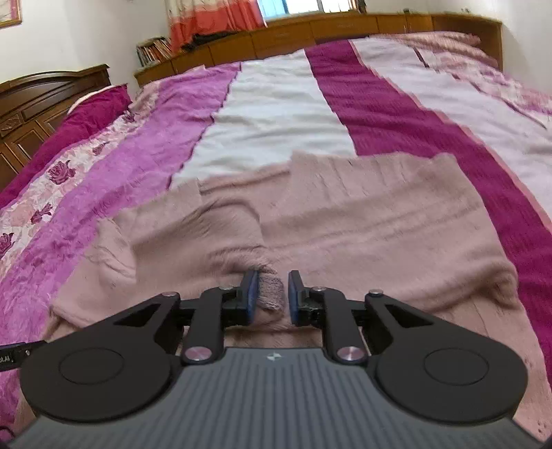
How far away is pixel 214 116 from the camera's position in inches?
24.26

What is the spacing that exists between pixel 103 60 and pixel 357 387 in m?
2.490

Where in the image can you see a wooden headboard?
(38, 104)

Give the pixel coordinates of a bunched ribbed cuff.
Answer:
(273, 293)

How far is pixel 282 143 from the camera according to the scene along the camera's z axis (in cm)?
39.4

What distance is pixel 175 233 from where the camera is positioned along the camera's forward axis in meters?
0.183

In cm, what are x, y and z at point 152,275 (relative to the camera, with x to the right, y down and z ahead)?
(-9.6, 4.6, 18.2)

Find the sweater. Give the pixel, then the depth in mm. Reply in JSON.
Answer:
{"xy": [345, 214], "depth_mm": 226}

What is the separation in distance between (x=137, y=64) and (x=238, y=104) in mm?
2288

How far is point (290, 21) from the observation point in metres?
1.818

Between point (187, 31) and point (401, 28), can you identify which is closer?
point (401, 28)

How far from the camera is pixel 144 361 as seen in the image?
4.8cm

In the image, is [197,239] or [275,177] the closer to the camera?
[197,239]

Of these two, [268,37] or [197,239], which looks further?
[268,37]

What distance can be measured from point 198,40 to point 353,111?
217.4 cm

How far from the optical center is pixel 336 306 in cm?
8.2

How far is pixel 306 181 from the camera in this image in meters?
0.288

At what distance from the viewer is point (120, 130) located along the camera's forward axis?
98.2cm

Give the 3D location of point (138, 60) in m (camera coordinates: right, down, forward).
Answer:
(-1.424, -1.613, 2.038)

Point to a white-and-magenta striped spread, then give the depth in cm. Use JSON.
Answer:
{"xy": [283, 114], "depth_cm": 50.2}

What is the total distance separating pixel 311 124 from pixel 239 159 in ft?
0.466
